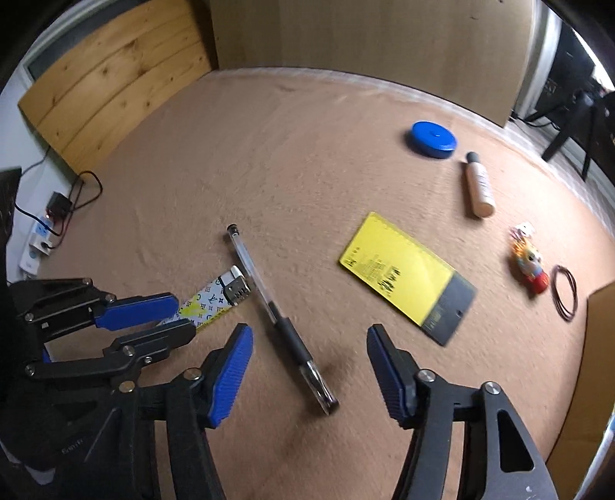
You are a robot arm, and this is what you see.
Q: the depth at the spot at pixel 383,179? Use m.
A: Approximately 0.182m.
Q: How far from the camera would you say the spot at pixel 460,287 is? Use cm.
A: Maybe 14.0cm.
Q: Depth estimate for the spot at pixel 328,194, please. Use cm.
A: Maybe 18.1cm.
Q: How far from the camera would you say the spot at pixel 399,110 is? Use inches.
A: It's about 8.7in away.
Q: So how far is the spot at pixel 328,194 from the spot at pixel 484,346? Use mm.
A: They're about 164mm apart.
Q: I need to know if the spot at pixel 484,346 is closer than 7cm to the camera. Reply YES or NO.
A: NO
